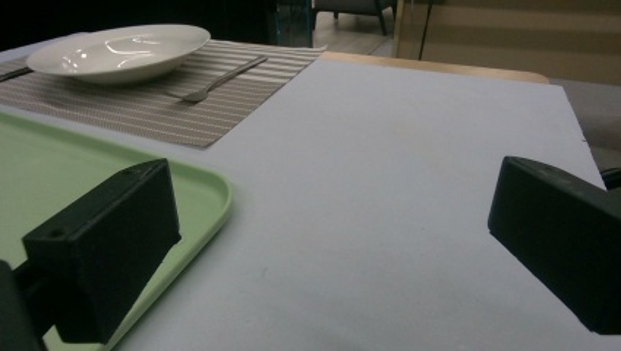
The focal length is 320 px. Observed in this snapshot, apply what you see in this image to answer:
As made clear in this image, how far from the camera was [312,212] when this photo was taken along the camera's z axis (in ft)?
0.671

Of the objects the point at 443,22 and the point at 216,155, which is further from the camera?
the point at 443,22

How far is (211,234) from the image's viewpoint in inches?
7.12

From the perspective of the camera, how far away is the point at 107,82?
1.164ft

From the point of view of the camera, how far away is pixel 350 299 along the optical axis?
0.155 metres

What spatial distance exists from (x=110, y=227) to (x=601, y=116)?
7.436 feet

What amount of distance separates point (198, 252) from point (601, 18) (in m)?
1.600

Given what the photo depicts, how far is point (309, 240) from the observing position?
18.7cm

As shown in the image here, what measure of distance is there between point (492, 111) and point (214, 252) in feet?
0.920

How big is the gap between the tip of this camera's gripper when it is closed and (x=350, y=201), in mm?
101

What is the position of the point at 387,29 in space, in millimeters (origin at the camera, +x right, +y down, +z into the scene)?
(762, -1436, 3129)

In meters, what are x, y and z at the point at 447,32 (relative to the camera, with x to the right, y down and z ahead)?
(0.573, -0.596, 1.321)

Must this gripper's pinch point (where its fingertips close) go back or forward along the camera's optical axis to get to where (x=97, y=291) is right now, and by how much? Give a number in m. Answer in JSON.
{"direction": "back", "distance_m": 0.052}

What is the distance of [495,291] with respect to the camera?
15.4 centimetres

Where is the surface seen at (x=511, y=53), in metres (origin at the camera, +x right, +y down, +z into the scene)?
(0.822, -0.498, 1.287)

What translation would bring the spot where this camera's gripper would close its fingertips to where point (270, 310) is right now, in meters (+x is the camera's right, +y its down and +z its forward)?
(-0.028, 0.059, 0.040)

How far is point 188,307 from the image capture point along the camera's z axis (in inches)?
6.13

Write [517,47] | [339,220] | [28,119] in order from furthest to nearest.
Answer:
1. [517,47]
2. [28,119]
3. [339,220]

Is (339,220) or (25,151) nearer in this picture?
(339,220)

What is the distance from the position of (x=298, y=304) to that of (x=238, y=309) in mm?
29

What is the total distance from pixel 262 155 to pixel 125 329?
0.152 m

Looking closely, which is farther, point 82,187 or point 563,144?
point 563,144

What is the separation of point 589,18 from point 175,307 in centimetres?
161.1

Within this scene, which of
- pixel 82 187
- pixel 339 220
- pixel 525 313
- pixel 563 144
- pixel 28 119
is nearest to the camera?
pixel 525 313

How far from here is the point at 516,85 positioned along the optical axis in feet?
1.153

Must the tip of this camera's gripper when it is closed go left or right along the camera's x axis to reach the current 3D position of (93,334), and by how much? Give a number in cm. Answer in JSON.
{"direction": "left", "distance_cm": 5.1}

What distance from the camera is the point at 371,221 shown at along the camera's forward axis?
0.644ft
